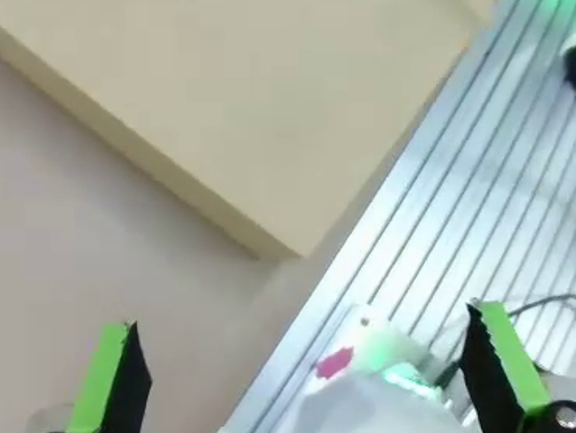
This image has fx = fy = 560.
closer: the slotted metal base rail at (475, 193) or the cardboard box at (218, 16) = the cardboard box
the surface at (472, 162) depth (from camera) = 64.4 centimetres
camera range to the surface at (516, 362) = 11.2 centimetres
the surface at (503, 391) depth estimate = 10.9 centimetres
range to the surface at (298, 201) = 32.4 centimetres
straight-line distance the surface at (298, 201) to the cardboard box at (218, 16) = 11.5 centimetres
